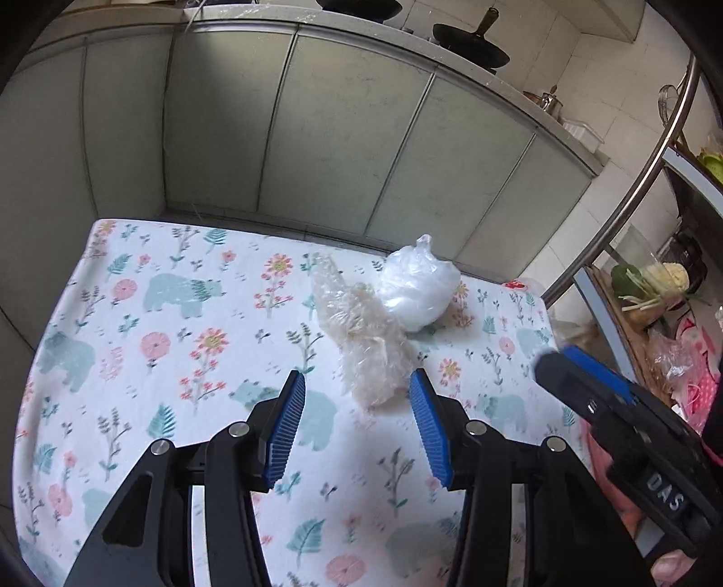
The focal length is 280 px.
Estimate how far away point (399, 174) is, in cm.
81.5
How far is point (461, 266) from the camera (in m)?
1.143
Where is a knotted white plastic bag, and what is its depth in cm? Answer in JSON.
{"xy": [418, 289], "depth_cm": 19.6}
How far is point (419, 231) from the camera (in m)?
0.999
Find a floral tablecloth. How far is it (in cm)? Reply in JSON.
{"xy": [180, 343], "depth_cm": 15.6}
